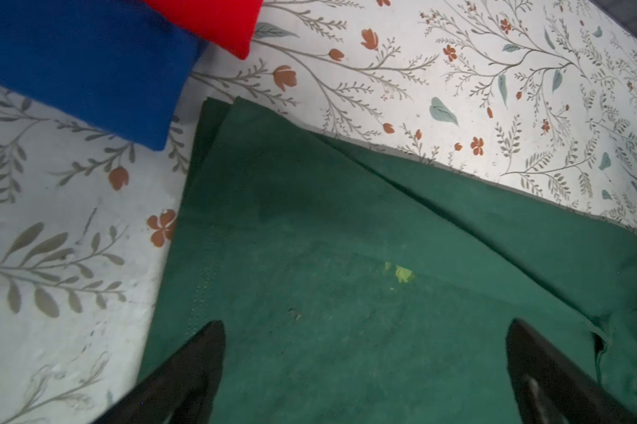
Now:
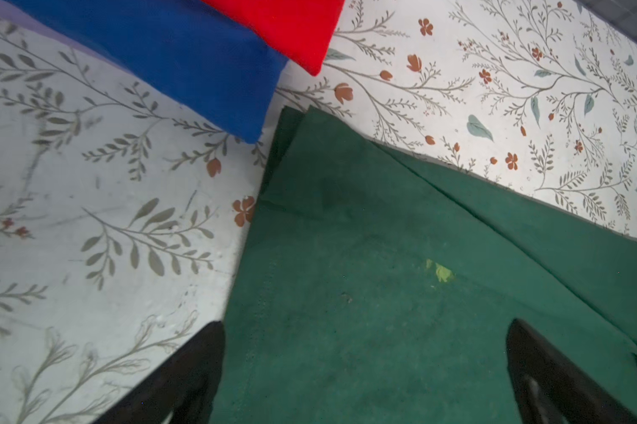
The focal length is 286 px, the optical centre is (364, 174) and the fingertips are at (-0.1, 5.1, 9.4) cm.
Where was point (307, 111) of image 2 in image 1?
[234, 103]
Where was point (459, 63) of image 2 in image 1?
[421, 38]
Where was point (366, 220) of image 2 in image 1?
[314, 226]
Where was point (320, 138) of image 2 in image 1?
[251, 136]
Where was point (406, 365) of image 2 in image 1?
[364, 375]
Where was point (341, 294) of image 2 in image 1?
[288, 310]
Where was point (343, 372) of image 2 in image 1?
[293, 393]
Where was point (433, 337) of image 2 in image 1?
[393, 341]
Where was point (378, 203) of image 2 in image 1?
[327, 206]
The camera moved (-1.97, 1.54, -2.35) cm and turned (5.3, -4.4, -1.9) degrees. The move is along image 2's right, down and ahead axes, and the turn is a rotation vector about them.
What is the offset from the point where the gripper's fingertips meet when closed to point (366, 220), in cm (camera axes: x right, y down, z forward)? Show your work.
Same point in image 1: (314, 226)
Lens distortion: small
Corrected for the turn = (314, 226) rotated by (-5.3, 4.4, 1.9) degrees = (333, 252)
Disparity in x = 333 - 366 = -33 px
Pixels from centre = 333 - 364 = -31 px
Depth = (focal length · move right - pixels from centre · move ahead) / disparity = (286 · (-1.97) - (-31) · (-2.35)) / (-33) = (-563.42 - 72.85) / (-33) = -636.27 / (-33) = 19.3 cm
Right of the camera ≈ 0.2 cm
Down from the camera ≈ 2.9 cm
Offset = (right, down, depth) - fingertips = (0.2, 2.9, 19.3) - (-0.1, 5.1, 9.4) = (0.3, -2.2, 9.9) cm
Is that point where the fingertips would close? no
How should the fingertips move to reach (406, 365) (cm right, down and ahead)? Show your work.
Same point in image 1: (364, 375)
Lens distortion: small
Corrected for the turn = (364, 375) rotated by (-5.3, 4.4, 1.9) degrees = (379, 418)
Disparity in y = 418 - 365 = 53 px
Pixels from centre = 418 - 174 = 244 px
Depth = (focal length · move down - pixels from centre · move ahead) / disparity = (286 · 1.54 - 244 · (-2.35)) / 53 = (440.44 - (-573.4)) / 53 = 1013.84 / 53 = 19.1 cm
Right of the camera ≈ 2.8 cm
Down from the camera ≈ 12.0 cm
Offset = (right, down, depth) - fingertips = (2.8, 12.0, 19.1) - (-0.1, 5.1, 9.4) = (2.9, 6.9, 9.7) cm
Is that point where the fingertips would close? no
